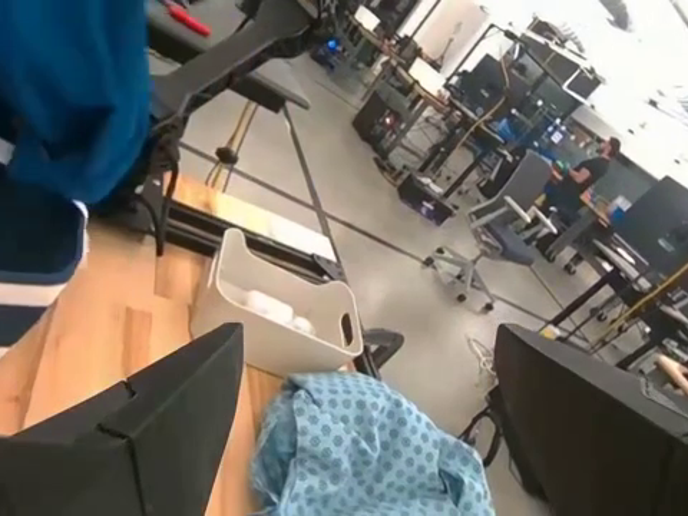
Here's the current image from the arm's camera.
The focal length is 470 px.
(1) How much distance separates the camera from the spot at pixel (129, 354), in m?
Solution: 0.447 m.
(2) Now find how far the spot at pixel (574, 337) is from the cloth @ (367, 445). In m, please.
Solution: 3.394 m.
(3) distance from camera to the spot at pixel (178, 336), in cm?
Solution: 50.1 cm.
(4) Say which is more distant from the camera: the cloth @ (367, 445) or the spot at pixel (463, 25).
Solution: The spot at pixel (463, 25).
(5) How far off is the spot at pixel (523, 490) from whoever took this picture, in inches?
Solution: 85.3 in.
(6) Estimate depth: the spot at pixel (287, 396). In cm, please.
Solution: 46.5 cm.
